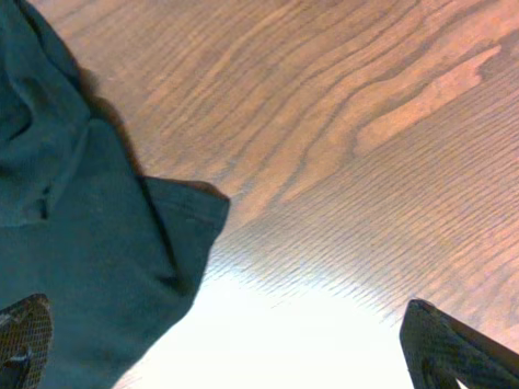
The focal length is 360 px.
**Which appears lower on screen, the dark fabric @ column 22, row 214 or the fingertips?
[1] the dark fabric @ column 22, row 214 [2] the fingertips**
2

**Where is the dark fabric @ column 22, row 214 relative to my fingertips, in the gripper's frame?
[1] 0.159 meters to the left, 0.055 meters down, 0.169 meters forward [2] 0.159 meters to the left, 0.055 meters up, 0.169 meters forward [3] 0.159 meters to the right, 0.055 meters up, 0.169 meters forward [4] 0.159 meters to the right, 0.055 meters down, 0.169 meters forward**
1

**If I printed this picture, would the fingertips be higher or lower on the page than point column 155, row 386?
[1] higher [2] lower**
1

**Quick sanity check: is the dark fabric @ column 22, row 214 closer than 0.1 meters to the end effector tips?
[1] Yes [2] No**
2

